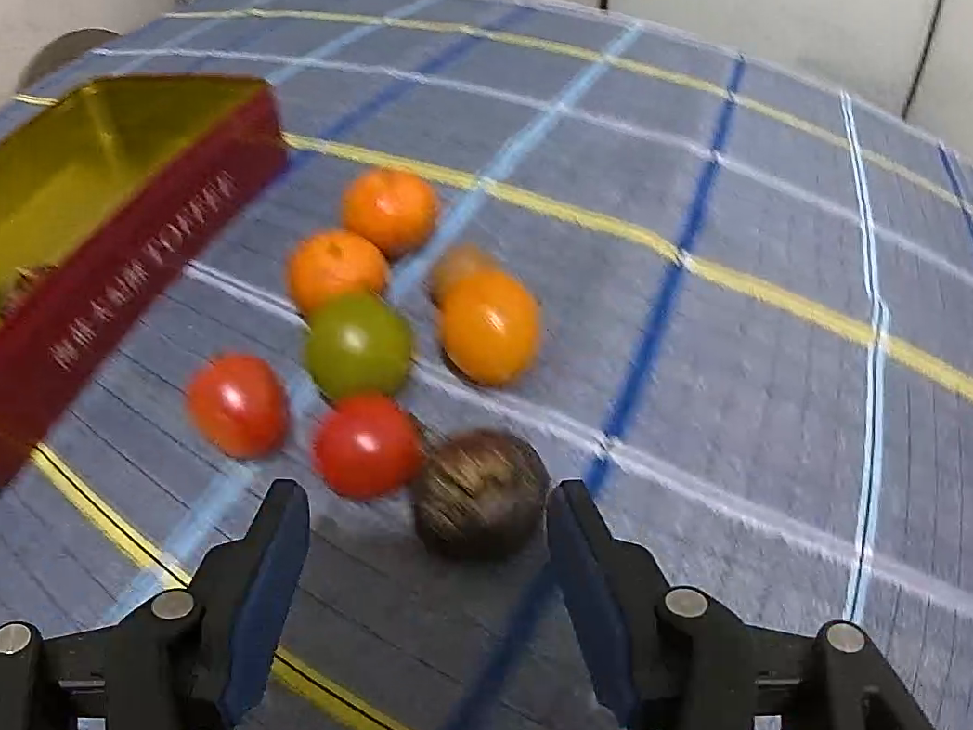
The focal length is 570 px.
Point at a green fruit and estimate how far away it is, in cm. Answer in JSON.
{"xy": [360, 341], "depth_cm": 17.6}
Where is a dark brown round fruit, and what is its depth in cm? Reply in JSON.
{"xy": [478, 492], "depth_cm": 14.8}
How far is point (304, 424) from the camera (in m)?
0.192
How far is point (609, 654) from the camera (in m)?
0.073
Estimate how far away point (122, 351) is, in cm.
21.9
